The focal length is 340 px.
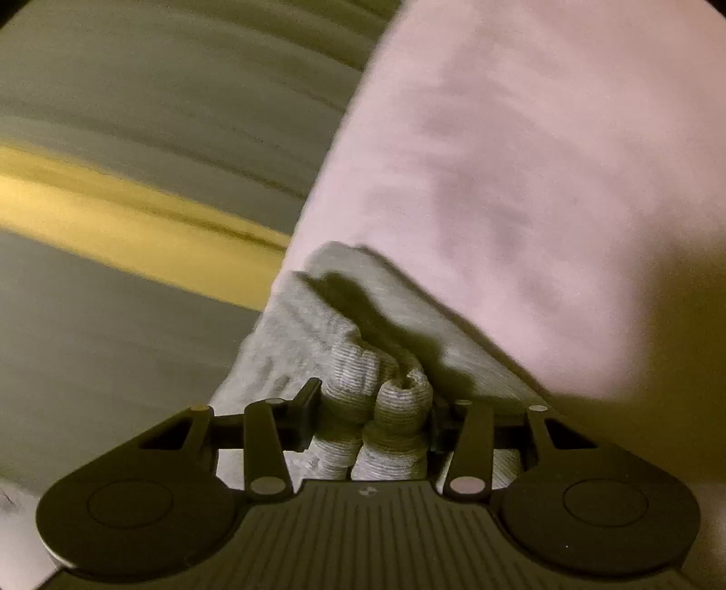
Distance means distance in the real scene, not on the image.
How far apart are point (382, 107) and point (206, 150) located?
0.876 m

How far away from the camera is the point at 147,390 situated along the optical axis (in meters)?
1.200

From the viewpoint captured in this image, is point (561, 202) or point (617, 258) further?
point (561, 202)

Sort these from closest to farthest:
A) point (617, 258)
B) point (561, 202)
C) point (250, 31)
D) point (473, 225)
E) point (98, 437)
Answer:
point (617, 258) < point (561, 202) < point (473, 225) < point (250, 31) < point (98, 437)

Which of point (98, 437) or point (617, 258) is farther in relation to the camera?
point (98, 437)

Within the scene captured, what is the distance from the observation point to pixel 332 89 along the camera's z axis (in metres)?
1.055

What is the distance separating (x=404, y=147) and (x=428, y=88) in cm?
7.9

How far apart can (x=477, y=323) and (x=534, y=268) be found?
0.154 ft

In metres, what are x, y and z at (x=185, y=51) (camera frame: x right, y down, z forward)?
(-0.645, -0.888, 0.774)

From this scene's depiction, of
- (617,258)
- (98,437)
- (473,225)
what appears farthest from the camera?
(98,437)

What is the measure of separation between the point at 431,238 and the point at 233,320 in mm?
1173

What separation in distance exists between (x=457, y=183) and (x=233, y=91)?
1.101m

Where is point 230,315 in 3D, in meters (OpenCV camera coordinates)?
(-0.554, 0.029, 1.240)

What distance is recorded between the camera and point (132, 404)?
119.1 centimetres

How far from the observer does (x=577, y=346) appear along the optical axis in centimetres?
13.3

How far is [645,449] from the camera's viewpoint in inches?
3.54

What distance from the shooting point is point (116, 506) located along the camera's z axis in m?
0.040

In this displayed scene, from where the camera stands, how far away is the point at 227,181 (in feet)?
3.475

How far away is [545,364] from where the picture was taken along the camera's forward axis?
146mm

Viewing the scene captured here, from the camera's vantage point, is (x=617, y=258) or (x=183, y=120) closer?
(x=617, y=258)

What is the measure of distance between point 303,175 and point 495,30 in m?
1.026

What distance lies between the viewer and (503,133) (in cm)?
20.3

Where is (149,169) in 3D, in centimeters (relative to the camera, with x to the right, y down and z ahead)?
(-77.7, -48.6, 91.6)
